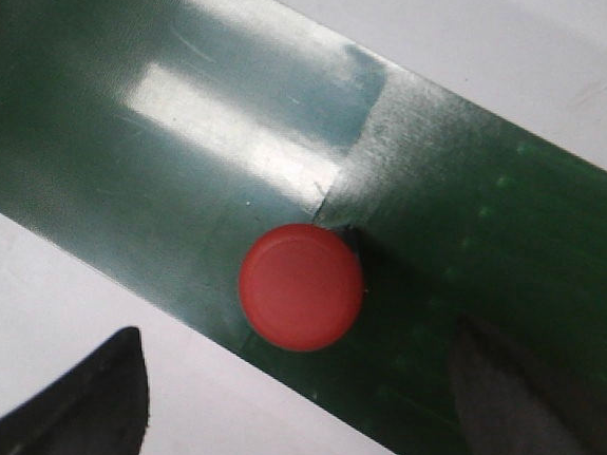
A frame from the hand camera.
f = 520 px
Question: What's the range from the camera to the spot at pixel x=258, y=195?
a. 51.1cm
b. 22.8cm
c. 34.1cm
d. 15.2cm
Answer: b

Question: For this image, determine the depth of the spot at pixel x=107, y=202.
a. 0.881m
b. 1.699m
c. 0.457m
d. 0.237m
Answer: d

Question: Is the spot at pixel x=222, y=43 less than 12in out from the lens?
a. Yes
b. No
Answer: a

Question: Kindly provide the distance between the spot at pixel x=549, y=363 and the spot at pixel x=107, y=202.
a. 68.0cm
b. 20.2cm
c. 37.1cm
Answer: b

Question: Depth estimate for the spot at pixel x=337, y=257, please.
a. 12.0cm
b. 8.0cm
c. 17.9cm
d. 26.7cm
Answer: a

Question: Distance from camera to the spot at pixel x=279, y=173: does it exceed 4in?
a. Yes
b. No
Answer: a

